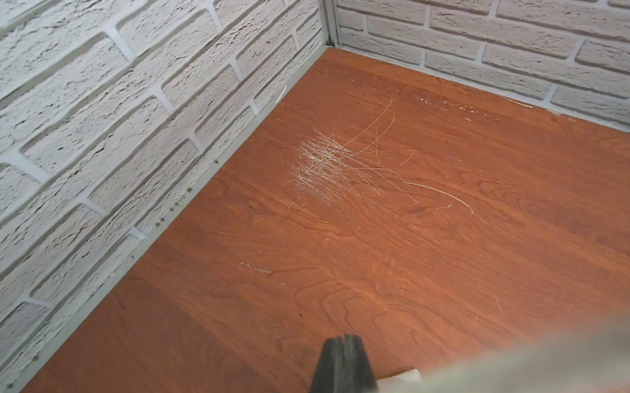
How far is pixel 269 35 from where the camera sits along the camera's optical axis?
579 millimetres

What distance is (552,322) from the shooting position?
34.3 centimetres

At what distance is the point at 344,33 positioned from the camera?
702mm

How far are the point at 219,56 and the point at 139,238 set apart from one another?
12.72 inches

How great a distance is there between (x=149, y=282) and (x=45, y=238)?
0.139 m

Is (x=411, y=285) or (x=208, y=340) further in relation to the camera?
(x=208, y=340)

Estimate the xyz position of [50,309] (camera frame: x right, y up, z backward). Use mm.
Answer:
(-379, -151, -478)

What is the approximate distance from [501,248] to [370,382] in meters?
0.410

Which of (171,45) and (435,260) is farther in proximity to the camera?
(171,45)

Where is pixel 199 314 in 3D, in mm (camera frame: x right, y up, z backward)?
(-162, -158, -453)

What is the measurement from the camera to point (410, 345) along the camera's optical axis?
1.211ft

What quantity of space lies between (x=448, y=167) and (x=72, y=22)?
1.729 feet

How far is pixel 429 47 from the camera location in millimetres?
594

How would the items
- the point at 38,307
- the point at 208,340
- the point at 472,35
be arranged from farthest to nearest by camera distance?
the point at 472,35 → the point at 38,307 → the point at 208,340

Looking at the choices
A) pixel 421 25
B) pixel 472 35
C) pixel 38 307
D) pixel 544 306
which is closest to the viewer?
pixel 544 306

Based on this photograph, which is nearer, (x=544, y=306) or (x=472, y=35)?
(x=544, y=306)

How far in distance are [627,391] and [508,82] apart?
1.587 ft

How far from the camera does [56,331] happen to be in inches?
19.61

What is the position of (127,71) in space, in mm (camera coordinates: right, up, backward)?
(-249, 160, -417)

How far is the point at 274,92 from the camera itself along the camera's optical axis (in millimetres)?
654

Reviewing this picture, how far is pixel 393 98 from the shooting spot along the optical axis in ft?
1.869

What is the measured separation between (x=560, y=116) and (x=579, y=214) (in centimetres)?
18.1

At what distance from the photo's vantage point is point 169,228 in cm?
53.7
